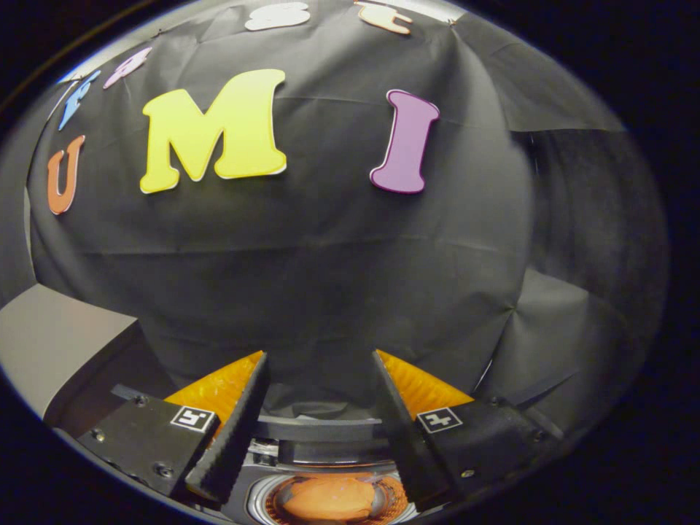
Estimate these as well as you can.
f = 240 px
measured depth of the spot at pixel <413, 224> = 514 mm
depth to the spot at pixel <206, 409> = 65 mm
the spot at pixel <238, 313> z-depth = 513 mm
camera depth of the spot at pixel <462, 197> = 487 mm
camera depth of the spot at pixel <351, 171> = 444 mm
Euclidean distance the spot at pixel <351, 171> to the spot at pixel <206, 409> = 477 mm
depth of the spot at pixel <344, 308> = 557 mm
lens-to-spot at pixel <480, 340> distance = 554 mm
